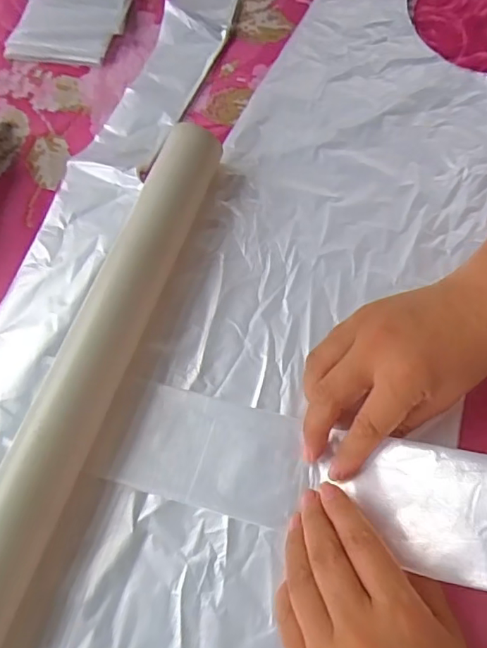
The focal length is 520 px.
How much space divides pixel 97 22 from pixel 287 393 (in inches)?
13.80

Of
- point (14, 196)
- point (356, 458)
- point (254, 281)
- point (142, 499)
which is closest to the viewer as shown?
point (356, 458)

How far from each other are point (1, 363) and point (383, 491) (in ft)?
0.808

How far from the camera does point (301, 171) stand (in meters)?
0.380

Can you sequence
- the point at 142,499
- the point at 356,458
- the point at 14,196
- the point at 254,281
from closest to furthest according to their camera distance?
the point at 356,458 < the point at 142,499 < the point at 254,281 < the point at 14,196

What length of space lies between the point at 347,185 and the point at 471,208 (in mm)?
87

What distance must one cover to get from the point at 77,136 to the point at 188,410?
0.242 meters

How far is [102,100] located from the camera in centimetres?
43.0

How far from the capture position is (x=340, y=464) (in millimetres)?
285

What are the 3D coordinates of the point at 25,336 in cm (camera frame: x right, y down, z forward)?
(-14.0, 0.8, 34.9)

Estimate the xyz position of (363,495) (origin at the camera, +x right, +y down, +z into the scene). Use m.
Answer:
(0.066, 0.093, 0.283)

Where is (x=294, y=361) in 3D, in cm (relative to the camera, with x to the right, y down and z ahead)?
(3.3, 2.4, 32.7)

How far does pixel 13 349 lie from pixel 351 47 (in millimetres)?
345

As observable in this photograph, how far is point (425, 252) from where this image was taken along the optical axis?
0.343m

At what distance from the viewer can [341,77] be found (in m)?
0.407

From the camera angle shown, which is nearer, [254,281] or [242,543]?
[242,543]

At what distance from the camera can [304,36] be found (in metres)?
0.426

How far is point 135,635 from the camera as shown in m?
0.279

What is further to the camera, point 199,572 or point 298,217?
point 298,217

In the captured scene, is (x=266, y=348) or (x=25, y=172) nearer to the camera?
(x=266, y=348)

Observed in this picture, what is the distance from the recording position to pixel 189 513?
0.299 metres

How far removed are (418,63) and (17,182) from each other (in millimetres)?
324

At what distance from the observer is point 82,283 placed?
36.1cm
